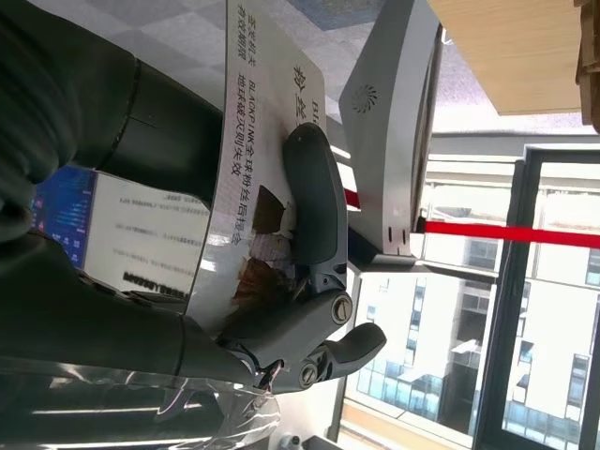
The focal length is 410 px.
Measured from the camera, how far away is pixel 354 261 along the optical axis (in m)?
1.139

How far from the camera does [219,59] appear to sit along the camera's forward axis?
108.57 inches

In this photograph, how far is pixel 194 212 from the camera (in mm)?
3676

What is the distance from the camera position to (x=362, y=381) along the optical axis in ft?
12.778
